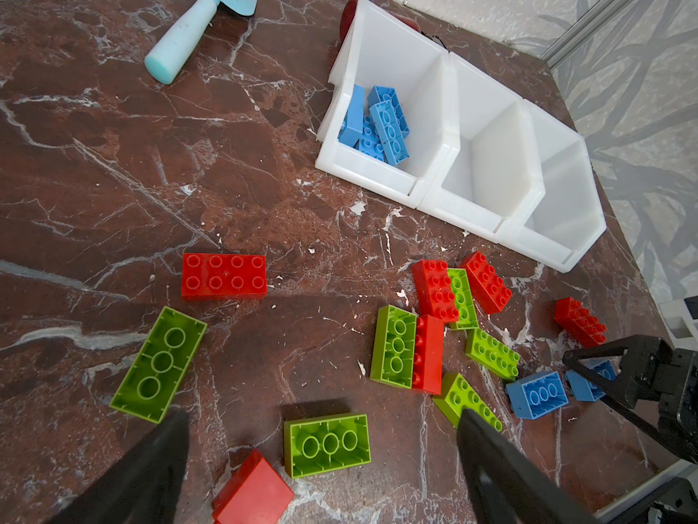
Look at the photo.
Prompt: Assuming x increases rightward, does the legos have a smaller x-coordinate than the image's centre pixel? Format: JSON
Response: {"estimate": "yes"}

Prompt: From the camera's view, to sweep the legos away from the gripper, do you sweep to the right? Format: JSON
Response: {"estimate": "no"}

